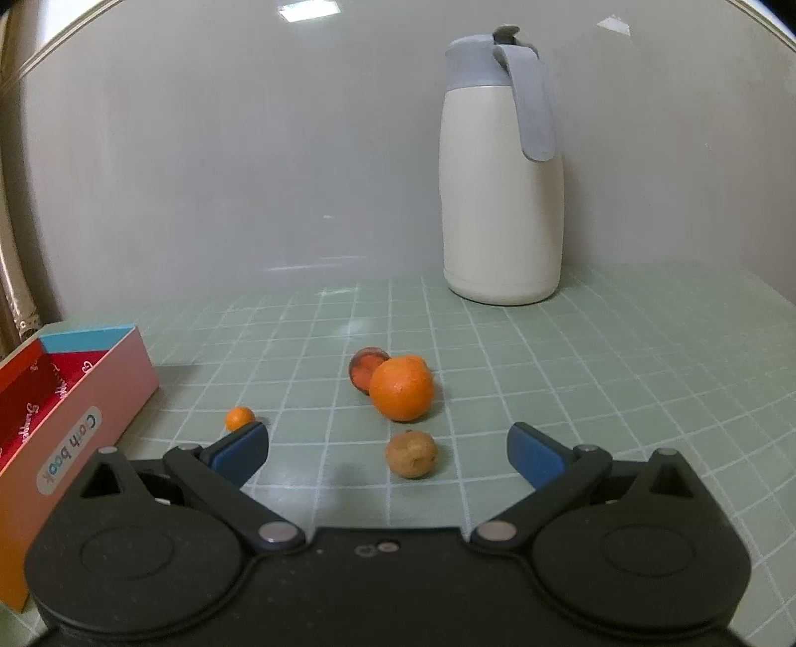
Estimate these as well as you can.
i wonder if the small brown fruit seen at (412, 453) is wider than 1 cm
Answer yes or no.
yes
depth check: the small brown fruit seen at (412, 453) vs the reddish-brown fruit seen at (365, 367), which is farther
the reddish-brown fruit
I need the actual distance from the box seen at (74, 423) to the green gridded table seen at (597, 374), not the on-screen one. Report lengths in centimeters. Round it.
about 36 cm
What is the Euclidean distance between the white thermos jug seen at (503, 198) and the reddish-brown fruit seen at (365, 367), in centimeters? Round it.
about 19 cm
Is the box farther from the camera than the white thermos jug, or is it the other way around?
the white thermos jug
